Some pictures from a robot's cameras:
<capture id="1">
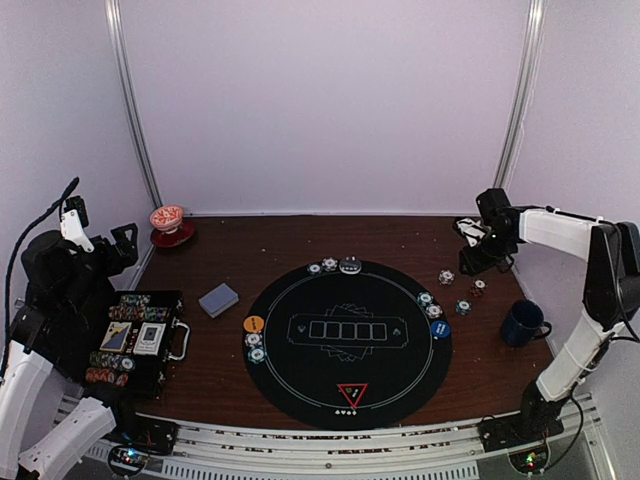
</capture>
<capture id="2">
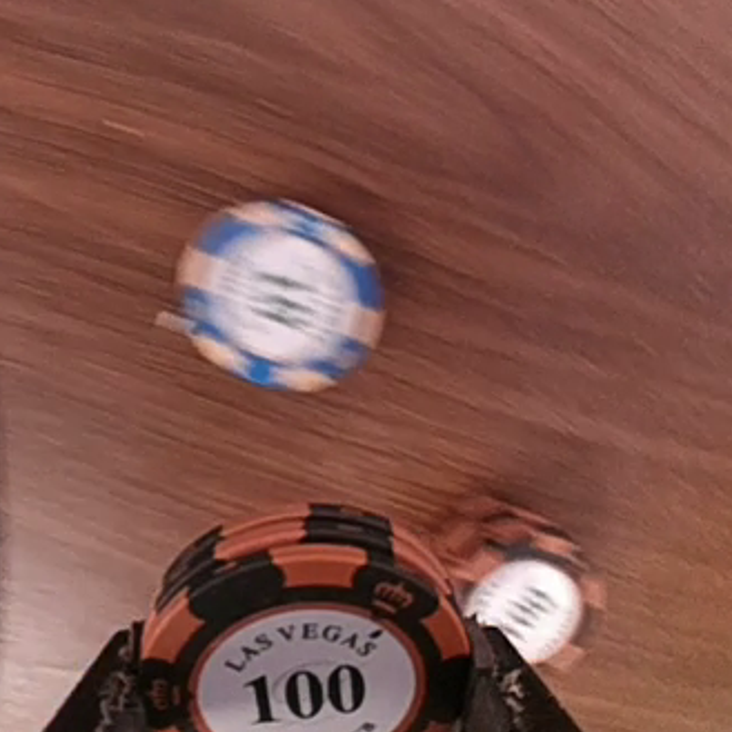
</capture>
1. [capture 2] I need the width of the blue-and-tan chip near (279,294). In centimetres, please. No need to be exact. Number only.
4
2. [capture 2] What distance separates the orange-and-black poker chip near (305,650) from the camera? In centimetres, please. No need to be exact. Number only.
8
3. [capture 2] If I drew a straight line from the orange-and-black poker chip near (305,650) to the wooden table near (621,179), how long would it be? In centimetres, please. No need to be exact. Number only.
16
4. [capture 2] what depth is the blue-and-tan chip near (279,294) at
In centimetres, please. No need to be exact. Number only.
17
